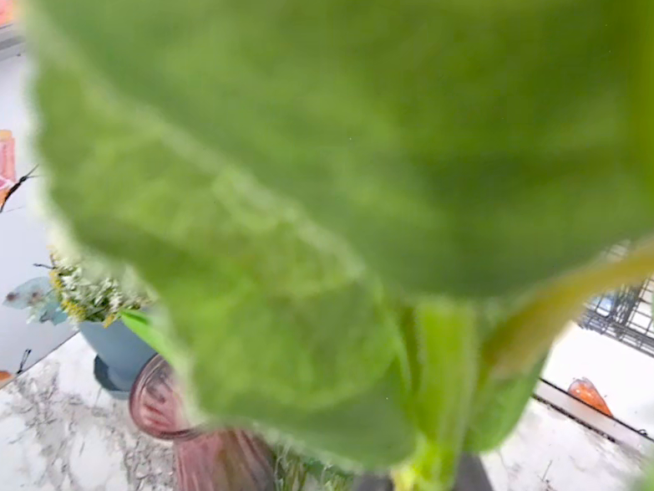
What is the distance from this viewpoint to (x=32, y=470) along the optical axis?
0.740 metres

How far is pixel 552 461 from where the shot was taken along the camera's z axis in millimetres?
630

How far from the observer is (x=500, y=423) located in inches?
3.10

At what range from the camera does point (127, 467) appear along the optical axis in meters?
0.720

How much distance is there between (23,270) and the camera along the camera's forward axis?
86.7 centimetres

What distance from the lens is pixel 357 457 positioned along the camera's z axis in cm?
9.7

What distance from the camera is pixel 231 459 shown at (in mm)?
545

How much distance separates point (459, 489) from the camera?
0.085 metres

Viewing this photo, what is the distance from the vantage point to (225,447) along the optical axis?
1.765ft
